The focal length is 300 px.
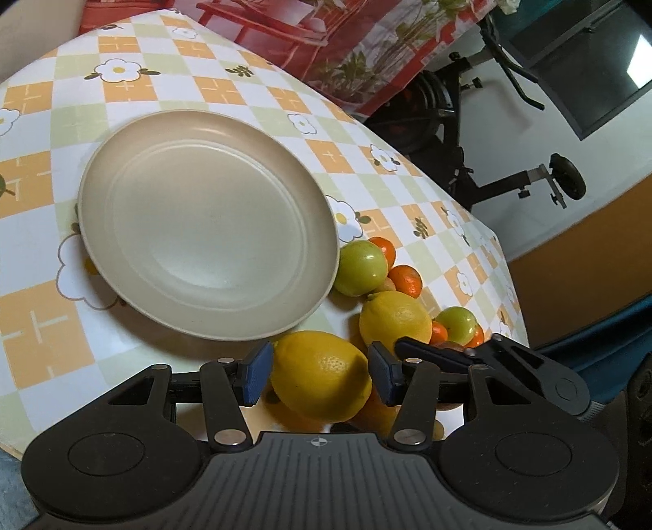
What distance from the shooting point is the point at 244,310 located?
19.0 cm

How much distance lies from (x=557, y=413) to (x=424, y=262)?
335mm

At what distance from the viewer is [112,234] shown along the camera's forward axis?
15.7 cm

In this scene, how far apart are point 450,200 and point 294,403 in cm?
54.6

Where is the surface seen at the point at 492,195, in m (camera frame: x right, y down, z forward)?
(0.733, -0.338, 1.117)

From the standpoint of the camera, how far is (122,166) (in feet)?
0.567

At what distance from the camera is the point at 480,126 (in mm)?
1287

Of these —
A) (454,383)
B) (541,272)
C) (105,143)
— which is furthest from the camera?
(541,272)

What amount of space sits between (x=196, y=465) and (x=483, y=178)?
165.4cm

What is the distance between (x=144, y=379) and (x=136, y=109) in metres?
0.252

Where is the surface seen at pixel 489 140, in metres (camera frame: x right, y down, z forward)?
(0.866, -0.689, 1.271)

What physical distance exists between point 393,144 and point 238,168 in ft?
4.321

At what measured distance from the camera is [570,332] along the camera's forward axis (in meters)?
0.735

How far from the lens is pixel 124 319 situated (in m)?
0.151

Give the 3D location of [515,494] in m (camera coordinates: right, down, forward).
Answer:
(0.036, 0.040, 0.036)

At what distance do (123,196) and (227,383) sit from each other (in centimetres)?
16.0

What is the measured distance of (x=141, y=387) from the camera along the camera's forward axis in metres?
0.081

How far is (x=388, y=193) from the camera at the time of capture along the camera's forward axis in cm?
40.6

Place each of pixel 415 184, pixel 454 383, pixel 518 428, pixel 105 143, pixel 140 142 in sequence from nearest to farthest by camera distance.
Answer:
pixel 518 428, pixel 454 383, pixel 105 143, pixel 140 142, pixel 415 184

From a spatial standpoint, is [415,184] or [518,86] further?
[518,86]

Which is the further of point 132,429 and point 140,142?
point 140,142

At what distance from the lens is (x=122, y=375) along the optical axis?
0.137 meters
